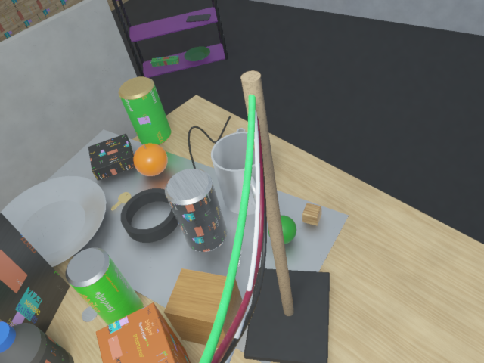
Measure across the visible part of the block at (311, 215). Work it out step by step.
Actual size ≈ 3.0 cm
Opposite edges: (309, 223), (314, 204)
Size in pixels = √((314 − 309)² + (223 − 204)²) = 20 px
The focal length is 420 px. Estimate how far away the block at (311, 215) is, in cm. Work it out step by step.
Distance = focal length × actual size ÷ size in pixels = 420 × 3.0 ÷ 20 = 63.0 cm
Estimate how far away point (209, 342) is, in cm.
19.7
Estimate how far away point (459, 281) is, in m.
0.546
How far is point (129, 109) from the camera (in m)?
0.755
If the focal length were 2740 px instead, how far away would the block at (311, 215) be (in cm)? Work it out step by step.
Distance = focal length × actual size ÷ size in pixels = 2740 × 3.0 ÷ 20 = 411.0 cm
